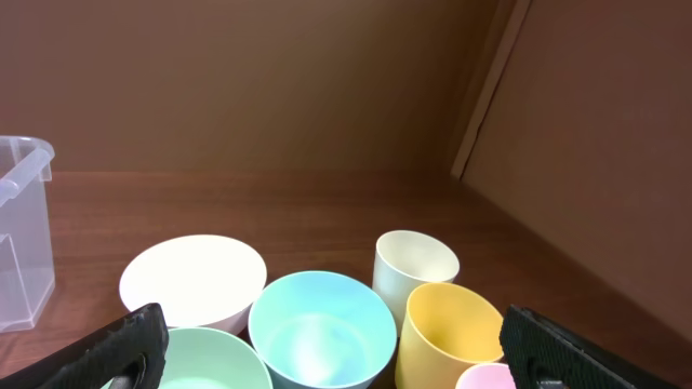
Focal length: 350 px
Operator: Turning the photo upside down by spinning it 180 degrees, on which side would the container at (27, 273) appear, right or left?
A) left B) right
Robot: B) right
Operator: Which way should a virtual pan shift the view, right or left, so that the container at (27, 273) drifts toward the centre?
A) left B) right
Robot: A) left
